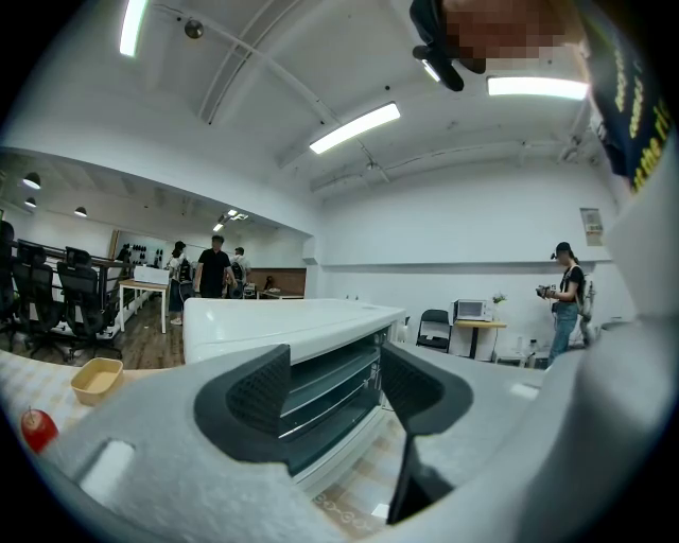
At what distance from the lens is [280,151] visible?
252.3 cm

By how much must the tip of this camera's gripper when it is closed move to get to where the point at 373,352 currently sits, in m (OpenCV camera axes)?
(0.068, 0.129, 0.206)

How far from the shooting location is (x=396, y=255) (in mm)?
2583

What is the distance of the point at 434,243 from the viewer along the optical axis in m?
2.209

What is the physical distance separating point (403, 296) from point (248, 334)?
2673 mm

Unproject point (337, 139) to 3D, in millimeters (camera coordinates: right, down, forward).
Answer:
(-7, -1597, 1672)

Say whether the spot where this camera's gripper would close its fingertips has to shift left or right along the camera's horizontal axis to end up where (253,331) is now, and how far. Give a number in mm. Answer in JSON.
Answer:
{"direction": "left", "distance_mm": 93}

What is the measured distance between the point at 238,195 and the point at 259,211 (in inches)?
18.04

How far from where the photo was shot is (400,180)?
103.08 inches

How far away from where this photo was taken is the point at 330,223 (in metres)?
3.568

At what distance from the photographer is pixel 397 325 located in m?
0.350

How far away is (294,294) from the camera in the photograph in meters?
3.927

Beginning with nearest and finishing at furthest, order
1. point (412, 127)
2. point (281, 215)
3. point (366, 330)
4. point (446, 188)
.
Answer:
point (366, 330) → point (412, 127) → point (446, 188) → point (281, 215)

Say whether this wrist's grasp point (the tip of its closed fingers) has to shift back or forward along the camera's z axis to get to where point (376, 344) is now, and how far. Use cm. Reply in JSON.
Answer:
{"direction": "forward", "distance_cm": 23.2}

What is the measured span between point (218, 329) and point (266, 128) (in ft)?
10.453

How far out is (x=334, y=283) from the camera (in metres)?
3.428

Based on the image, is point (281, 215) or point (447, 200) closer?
point (447, 200)

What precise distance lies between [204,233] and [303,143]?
4.448 meters

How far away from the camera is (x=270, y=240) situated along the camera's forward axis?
5.289 m

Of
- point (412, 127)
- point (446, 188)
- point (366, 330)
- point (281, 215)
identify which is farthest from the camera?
point (281, 215)

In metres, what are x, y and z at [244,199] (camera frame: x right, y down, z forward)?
(-1.590, -1.153, 2.365)

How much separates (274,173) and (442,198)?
10.060 feet

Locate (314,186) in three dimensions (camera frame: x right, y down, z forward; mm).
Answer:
(-546, -1871, 3400)

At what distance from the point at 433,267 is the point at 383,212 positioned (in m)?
1.311

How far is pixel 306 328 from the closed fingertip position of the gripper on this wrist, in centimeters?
8.4

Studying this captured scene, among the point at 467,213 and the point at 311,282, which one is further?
the point at 311,282
